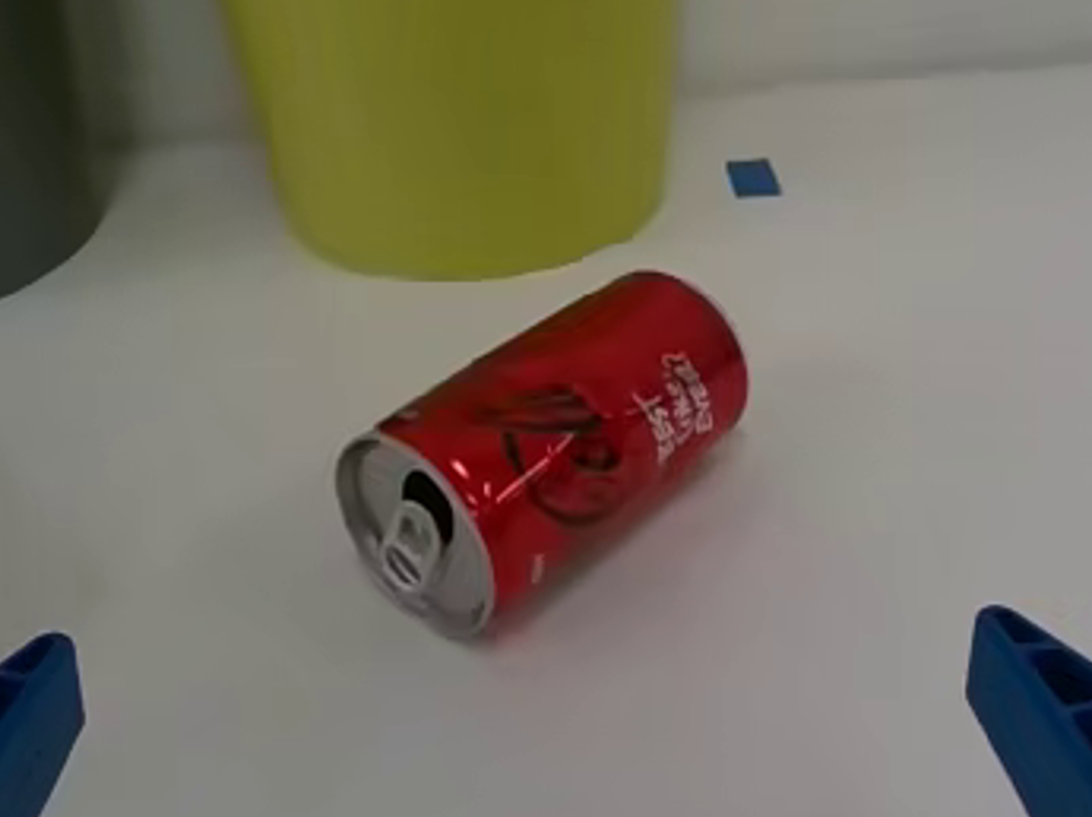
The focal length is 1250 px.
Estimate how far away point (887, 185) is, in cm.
50.4
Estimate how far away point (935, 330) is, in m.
0.40
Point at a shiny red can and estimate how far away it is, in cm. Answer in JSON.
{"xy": [485, 489], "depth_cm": 27.4}
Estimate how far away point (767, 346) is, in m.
0.40
